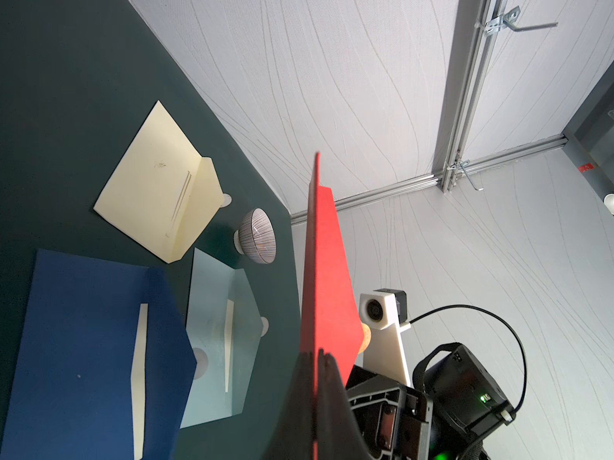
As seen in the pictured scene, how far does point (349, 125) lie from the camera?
0.67m

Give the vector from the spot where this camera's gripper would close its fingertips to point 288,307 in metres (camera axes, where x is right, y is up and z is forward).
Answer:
(-0.056, -0.153, 0.631)

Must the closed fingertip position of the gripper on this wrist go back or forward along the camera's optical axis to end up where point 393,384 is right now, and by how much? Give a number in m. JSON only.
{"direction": "forward", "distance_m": 0.129}

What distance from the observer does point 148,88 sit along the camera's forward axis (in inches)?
15.64

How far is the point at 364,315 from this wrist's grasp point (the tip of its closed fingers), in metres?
0.16

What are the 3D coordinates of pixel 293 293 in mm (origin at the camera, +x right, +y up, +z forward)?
(-39, -178, 795)

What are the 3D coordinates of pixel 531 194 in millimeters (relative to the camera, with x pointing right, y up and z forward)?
(705, 105, 778)

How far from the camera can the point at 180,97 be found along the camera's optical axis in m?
0.47

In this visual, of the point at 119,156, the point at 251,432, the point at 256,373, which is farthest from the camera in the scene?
the point at 256,373

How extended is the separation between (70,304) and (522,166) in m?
1.12

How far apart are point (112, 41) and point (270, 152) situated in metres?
0.41

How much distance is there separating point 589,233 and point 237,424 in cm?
97.5

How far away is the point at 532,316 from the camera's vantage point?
660 millimetres

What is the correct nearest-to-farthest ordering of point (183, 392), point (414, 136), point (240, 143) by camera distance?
point (183, 392)
point (240, 143)
point (414, 136)

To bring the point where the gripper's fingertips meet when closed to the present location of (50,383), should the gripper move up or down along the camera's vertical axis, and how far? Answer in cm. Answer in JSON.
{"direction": "down", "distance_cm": 6.5}

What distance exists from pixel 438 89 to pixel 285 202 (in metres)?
0.56

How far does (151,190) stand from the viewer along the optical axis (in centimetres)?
35.6

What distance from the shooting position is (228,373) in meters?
0.42

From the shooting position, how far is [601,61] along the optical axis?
57.7 cm

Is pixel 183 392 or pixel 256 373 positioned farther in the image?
pixel 256 373

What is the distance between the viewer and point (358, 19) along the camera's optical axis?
1.524 feet

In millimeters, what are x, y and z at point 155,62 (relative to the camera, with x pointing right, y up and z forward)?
(-249, 259, 426)

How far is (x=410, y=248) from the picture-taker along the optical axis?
0.84 metres

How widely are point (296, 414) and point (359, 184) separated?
0.87 metres

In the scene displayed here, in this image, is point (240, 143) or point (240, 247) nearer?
point (240, 247)

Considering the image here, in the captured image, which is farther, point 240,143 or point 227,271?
point 240,143

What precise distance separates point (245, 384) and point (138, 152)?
0.38 meters
